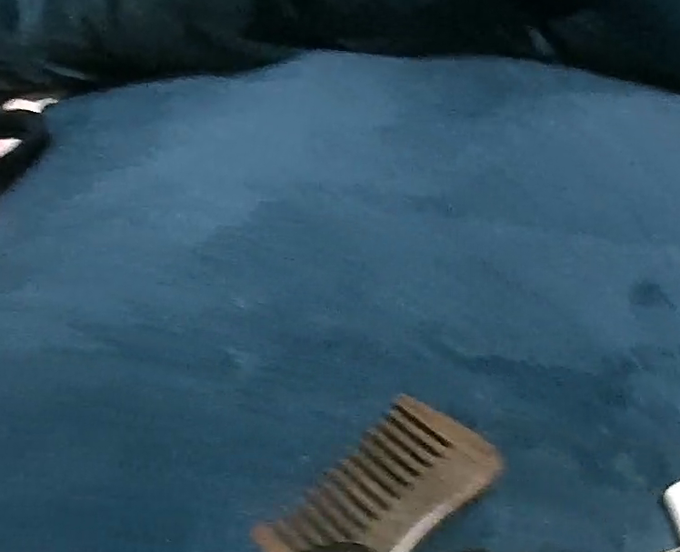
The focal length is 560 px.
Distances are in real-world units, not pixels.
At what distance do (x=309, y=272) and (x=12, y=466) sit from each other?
17.6 centimetres

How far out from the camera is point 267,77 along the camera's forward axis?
1.681 feet

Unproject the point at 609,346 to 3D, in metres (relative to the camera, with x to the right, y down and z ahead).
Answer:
(0.132, 0.030, 0.251)

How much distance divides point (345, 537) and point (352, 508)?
0.011 metres

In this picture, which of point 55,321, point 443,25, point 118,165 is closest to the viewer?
point 55,321

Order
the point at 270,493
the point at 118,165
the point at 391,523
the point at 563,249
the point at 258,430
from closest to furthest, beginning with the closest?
the point at 391,523, the point at 270,493, the point at 258,430, the point at 563,249, the point at 118,165

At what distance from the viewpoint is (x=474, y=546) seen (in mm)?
179

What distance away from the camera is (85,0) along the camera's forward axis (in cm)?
45.4

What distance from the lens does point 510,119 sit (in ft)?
1.432

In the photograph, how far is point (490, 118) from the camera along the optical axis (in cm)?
43.7

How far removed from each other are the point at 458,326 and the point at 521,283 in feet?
0.164

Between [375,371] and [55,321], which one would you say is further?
[55,321]

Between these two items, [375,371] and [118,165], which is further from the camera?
[118,165]

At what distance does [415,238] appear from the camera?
315mm

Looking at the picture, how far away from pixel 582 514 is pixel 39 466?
8.91 inches

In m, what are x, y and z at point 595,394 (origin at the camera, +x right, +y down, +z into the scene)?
(0.115, 0.049, 0.229)

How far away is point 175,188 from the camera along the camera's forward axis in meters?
0.369

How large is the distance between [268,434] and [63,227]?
22.9 centimetres

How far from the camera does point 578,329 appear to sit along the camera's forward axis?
0.260 m

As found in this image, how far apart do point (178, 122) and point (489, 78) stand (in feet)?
0.933

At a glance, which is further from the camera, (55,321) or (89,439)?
(55,321)

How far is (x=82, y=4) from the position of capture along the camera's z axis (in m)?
0.455

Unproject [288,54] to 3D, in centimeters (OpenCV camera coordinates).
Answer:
(-5.2, -22.9, 53.9)
